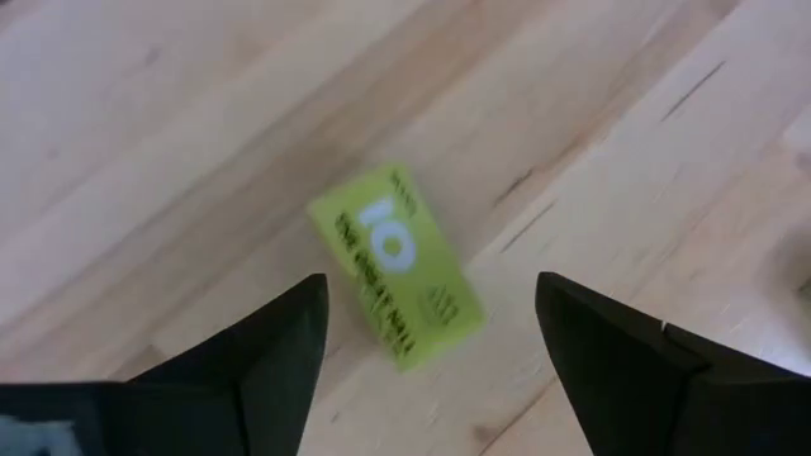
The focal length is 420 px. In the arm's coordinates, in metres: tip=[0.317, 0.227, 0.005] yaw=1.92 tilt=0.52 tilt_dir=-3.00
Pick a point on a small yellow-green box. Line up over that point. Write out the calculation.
Small yellow-green box: at (395, 266)
Going straight down, the gripper lands at: (440, 297)
Error right in the image ≈ -0.013 m
Error up in the image ≈ 0.008 m
Image right, in the arm's axes = (cos(yaw), sin(yaw)) = (cos(1.92), sin(1.92)) = (-0.342, 0.940)
Image up, in the arm's axes = (-sin(yaw), cos(yaw)) = (-0.940, -0.342)
Move = error right × image right + error up × image up = -0.013 × (-0.342, 0.940) + 0.008 × (-0.940, -0.342) = (-0.003, -0.015) m
Target = tip + move = (0.317, 0.227) + (-0.003, -0.015) = (0.314, 0.212) m
Distance to move = √((-0.003)² + (-0.015)²) = 0.015 m
Lined up before moving (within 0.02 m)? 0.015 < 0.02, so yes
